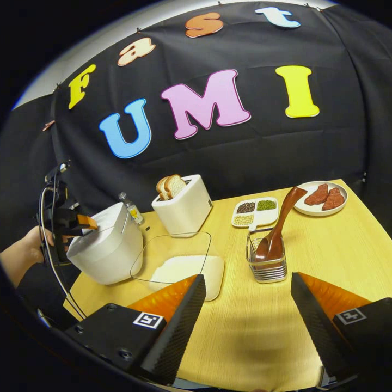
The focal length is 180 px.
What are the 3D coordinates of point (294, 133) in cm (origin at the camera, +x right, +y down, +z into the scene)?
(40.5, -32.0, 62.2)

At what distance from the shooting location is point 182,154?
805 mm

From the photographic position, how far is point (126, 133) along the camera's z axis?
31.42 inches

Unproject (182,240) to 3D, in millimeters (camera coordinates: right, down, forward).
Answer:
(-48, 155, 531)

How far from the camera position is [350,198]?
1.327 feet

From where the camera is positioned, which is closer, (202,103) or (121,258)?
(121,258)

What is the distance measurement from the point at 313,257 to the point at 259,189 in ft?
1.74

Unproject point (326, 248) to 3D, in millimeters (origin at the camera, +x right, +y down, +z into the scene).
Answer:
(299, 143, 307)

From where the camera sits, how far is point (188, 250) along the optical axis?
0.51m

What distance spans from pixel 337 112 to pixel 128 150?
3.397 ft

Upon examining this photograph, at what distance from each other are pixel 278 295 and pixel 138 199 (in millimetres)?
890

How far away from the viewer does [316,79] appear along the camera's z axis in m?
0.46

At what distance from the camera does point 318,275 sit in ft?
0.85

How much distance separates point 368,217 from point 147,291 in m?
0.69

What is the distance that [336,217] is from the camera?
1.216 ft

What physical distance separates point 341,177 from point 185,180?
0.76m

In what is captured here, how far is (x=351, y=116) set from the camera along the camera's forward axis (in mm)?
483

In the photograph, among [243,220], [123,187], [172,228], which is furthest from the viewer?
[123,187]

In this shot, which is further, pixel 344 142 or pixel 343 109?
pixel 344 142

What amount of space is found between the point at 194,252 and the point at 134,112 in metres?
0.75

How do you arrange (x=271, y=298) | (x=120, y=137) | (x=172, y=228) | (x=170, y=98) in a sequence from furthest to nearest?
1. (x=120, y=137)
2. (x=170, y=98)
3. (x=172, y=228)
4. (x=271, y=298)

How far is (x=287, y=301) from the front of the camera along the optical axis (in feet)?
0.80
